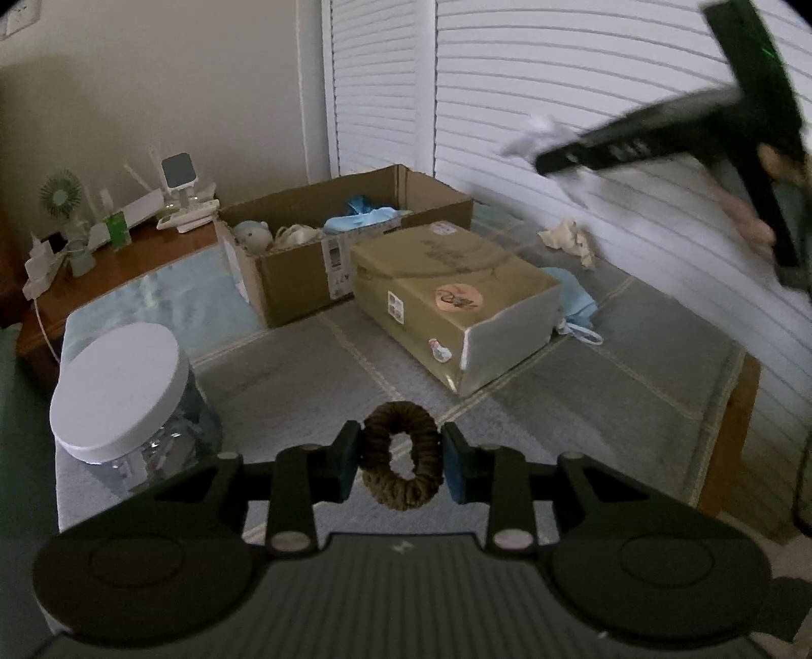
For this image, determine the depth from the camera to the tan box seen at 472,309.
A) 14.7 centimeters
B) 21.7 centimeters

B) 21.7 centimeters

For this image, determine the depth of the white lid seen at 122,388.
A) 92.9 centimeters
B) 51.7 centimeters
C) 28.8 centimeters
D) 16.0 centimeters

D) 16.0 centimeters

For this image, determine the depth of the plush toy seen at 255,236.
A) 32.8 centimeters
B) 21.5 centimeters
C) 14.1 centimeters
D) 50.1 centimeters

A) 32.8 centimeters

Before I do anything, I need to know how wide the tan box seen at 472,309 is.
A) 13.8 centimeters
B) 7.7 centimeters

A) 13.8 centimeters

